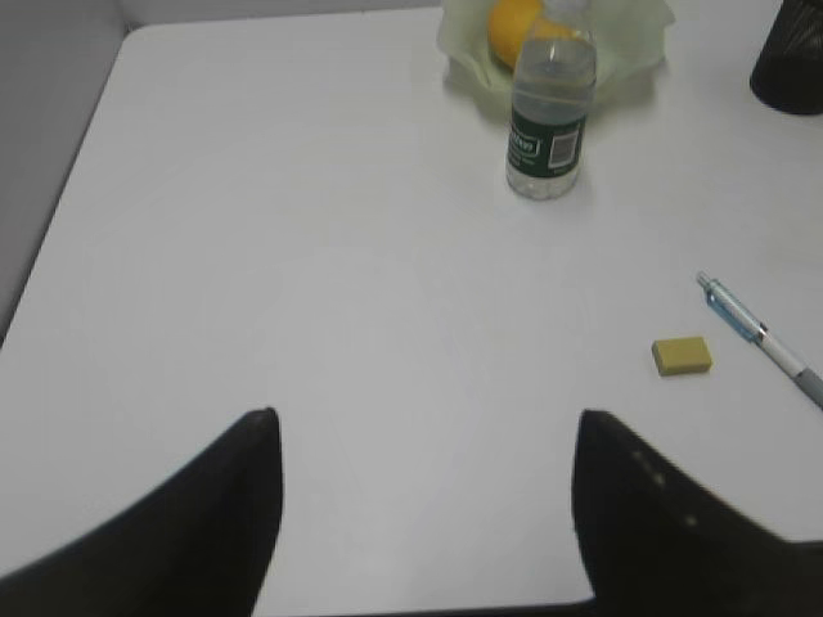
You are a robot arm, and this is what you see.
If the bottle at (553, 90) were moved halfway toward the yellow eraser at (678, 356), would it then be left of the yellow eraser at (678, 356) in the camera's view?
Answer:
yes
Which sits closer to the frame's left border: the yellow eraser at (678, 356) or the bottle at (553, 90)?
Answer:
the bottle
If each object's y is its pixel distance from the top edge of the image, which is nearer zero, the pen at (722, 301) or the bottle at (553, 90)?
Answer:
the bottle
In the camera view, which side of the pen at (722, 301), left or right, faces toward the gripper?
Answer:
left
